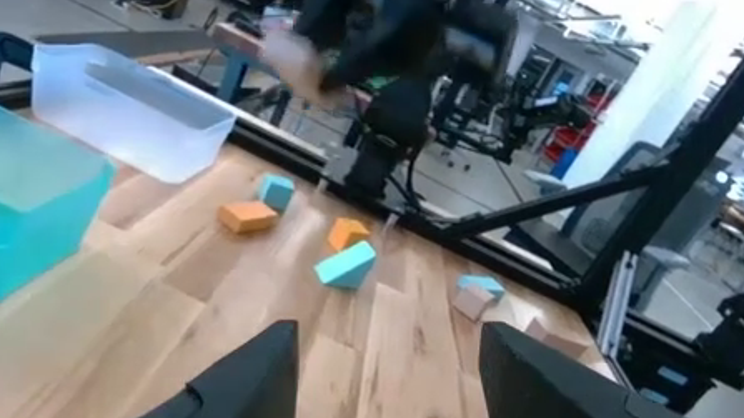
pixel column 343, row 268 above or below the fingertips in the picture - above
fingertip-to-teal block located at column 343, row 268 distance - 0.408 m
